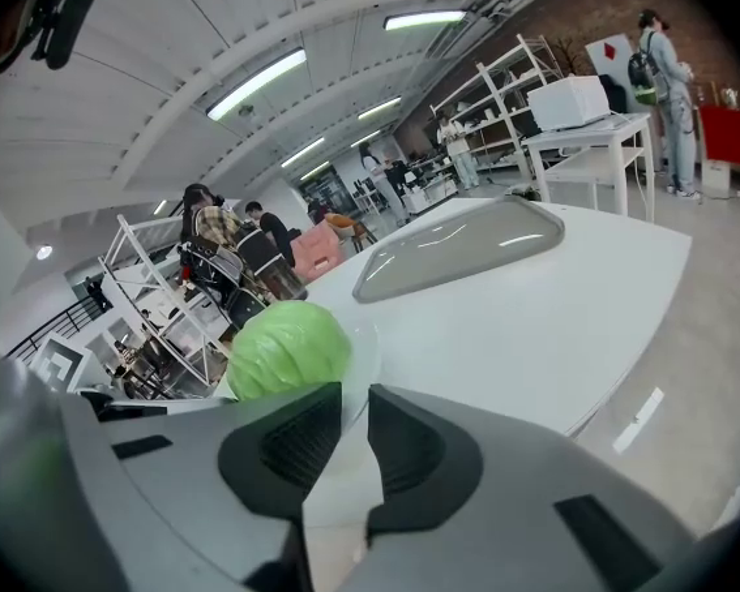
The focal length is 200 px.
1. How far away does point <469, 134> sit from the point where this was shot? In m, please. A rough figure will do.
approx. 3.20 meters
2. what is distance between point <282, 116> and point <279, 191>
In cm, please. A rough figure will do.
approx. 226 centimeters
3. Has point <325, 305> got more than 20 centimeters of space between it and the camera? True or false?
true
